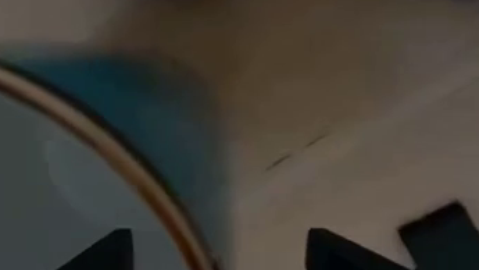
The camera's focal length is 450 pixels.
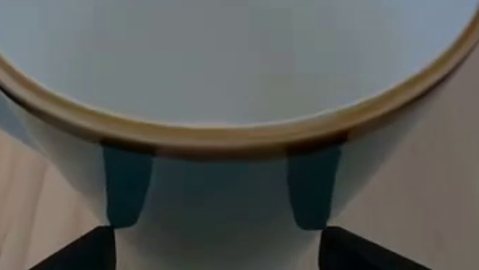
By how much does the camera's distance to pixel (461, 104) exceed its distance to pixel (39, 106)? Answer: 151 mm.
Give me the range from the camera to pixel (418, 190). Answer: 189 mm.
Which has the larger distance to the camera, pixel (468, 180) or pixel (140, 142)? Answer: Pixel (468, 180).
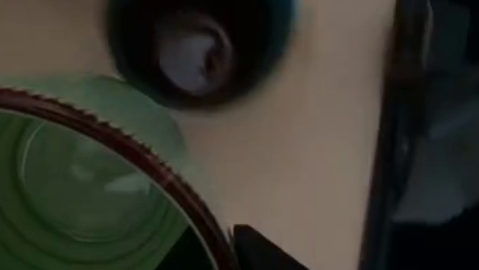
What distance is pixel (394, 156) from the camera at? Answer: 350 mm.
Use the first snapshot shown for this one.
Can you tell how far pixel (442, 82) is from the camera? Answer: 176 mm.
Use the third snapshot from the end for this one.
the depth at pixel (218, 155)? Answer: 188 mm.
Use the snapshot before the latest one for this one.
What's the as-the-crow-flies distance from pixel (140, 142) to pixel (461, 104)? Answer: 190 mm.
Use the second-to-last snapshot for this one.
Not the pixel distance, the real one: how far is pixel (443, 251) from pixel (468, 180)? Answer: 35 mm.
